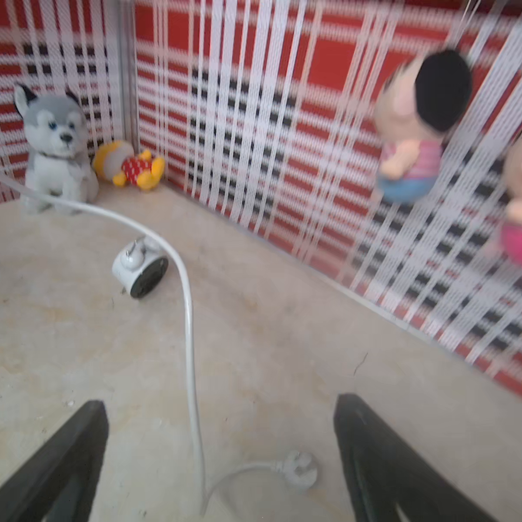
From the wrist camera view, how far is the white alarm clock from the fingertips? Use cm.
roughly 36.7 centimetres
